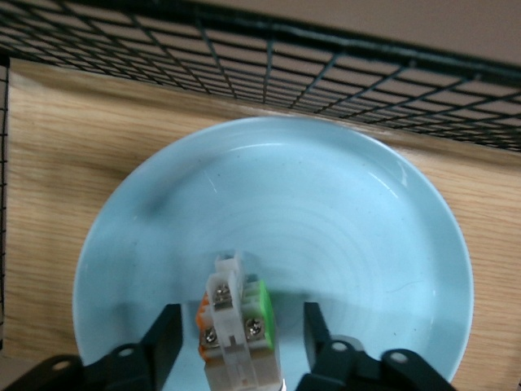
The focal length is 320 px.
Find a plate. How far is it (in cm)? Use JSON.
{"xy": [342, 212], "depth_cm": 15.3}
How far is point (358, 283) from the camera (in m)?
0.162
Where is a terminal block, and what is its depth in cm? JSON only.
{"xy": [236, 326], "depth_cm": 12.4}
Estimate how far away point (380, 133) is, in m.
0.150
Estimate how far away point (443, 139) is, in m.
0.152
